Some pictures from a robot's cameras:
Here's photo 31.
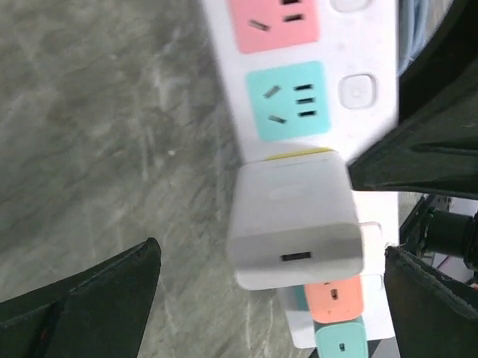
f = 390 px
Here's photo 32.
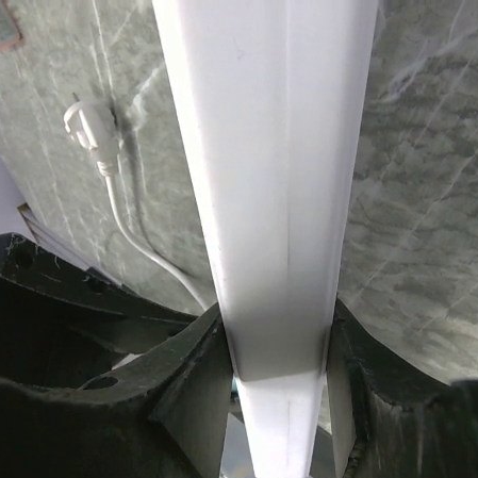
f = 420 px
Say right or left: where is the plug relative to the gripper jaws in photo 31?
Right

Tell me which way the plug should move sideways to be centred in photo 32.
Right

